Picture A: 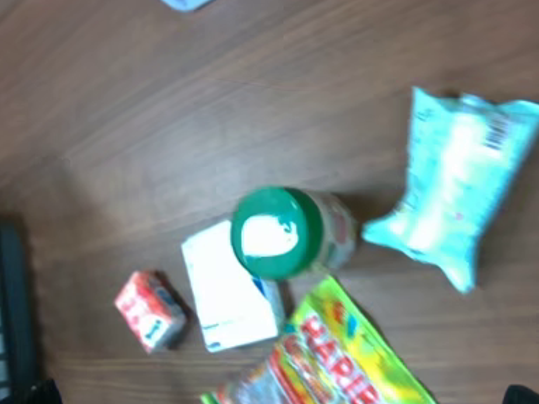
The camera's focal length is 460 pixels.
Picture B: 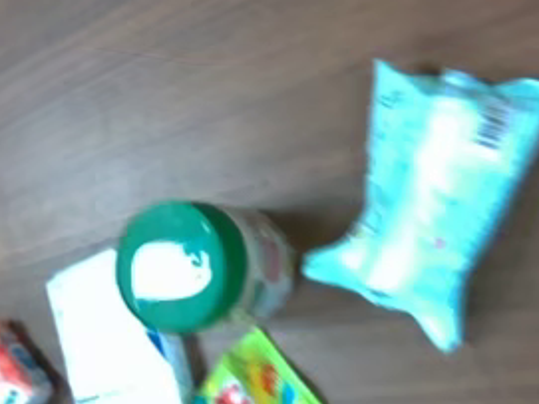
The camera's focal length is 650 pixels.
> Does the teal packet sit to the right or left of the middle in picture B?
Right
